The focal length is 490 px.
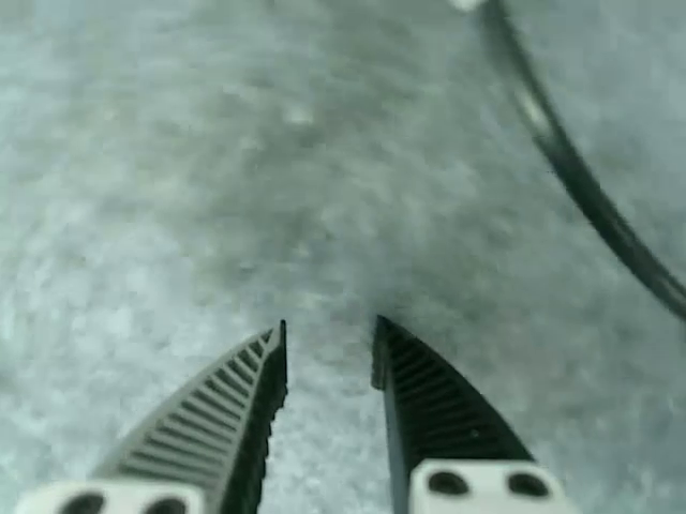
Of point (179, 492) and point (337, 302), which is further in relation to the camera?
point (337, 302)

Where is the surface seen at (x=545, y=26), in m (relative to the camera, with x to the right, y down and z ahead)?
(0.038, -0.040, 0.087)

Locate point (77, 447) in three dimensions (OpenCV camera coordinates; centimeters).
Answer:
(-6.8, 5.1, 13.0)

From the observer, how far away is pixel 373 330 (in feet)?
0.375

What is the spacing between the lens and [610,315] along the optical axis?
111 mm

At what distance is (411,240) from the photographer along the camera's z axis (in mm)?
105

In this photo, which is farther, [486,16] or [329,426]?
[329,426]

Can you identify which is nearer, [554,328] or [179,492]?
[179,492]

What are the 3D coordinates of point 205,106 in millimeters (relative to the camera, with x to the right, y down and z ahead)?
(-25, -28, 94)

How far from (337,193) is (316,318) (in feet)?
0.101

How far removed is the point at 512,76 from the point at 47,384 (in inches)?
5.02

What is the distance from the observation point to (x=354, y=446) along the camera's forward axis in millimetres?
128

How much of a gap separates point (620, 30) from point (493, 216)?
0.130 ft

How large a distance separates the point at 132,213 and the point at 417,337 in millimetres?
69

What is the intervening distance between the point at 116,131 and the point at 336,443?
0.300 ft

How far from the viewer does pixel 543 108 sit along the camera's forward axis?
0.092m

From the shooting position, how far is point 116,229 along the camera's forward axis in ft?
0.346

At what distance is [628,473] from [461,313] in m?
0.068

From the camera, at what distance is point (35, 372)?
0.397 feet

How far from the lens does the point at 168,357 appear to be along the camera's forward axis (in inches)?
4.66

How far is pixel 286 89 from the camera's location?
0.303 feet
